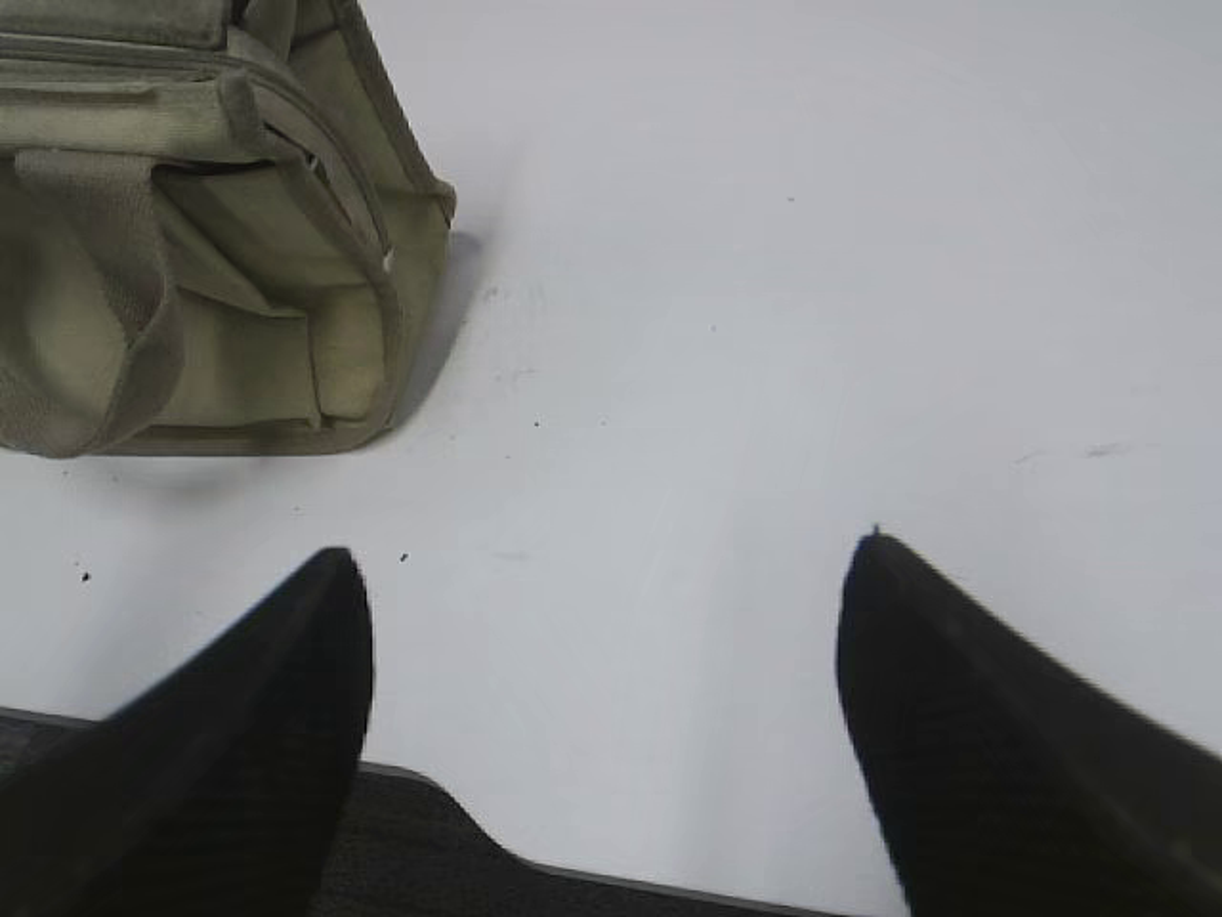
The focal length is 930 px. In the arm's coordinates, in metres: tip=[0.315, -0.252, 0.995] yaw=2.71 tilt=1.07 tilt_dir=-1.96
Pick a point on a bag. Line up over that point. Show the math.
Bag: pixel (201, 232)
Where the gripper would land: (651, 913)
Error right in the picture ≈ -0.152 m
Error up in the picture ≈ 0.210 m
Picture right, in the arm's axes = (cos(yaw), sin(yaw)) = (cos(2.71), sin(2.71)) = (-0.908, 0.418)
Picture up, in the arm's axes = (-sin(yaw), cos(yaw)) = (-0.418, -0.908)
Move = error right × picture right + error up × picture up = -0.152 × (-0.908, 0.418) + 0.210 × (-0.418, -0.908) = (0.050, -0.254) m
Target = tip + move = (0.315, -0.252) + (0.050, -0.254) = (0.365, -0.506) m
Length of the move = √(0.050² + (-0.254)²) = 0.259 m
Lined up already (within 0.02 m)? 0.259 ≥ 0.02, so no
